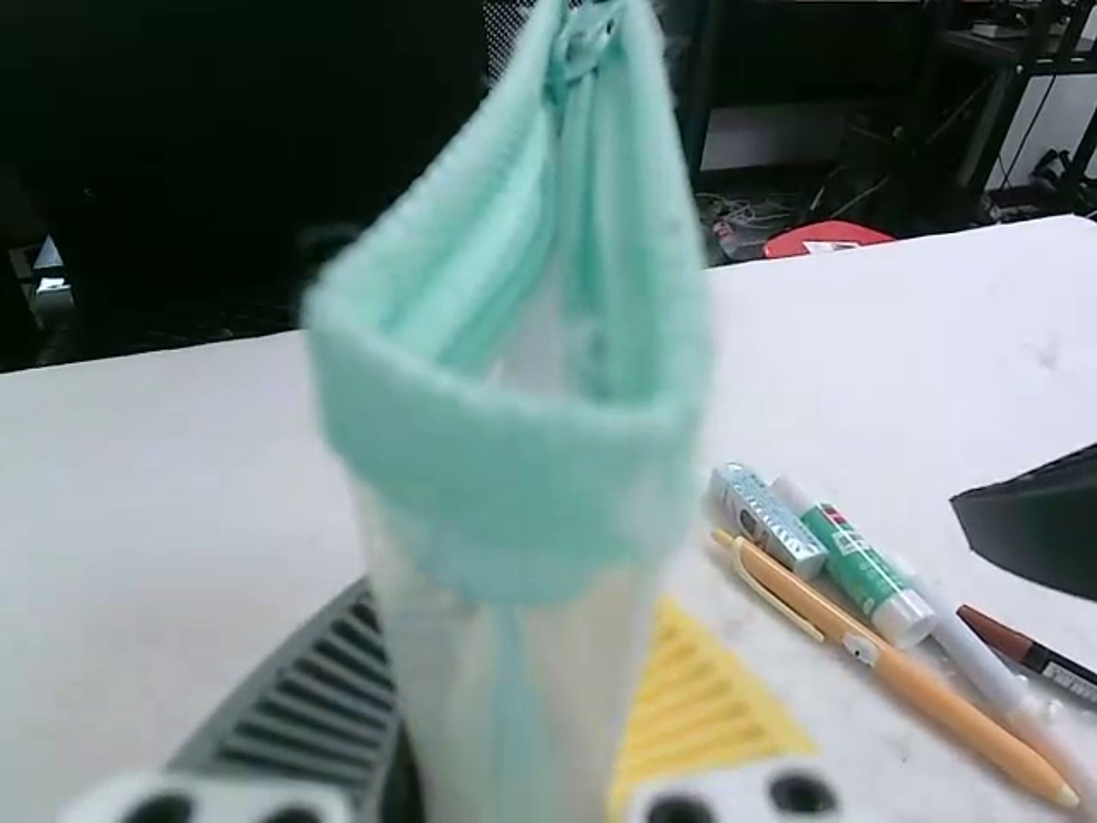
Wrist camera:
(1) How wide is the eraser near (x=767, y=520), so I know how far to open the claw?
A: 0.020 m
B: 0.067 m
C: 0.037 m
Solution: A
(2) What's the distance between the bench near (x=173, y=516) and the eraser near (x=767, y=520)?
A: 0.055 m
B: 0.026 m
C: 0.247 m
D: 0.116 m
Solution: C
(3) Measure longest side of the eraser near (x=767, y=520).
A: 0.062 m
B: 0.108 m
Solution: A
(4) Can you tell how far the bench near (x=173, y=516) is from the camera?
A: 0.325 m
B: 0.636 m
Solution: A
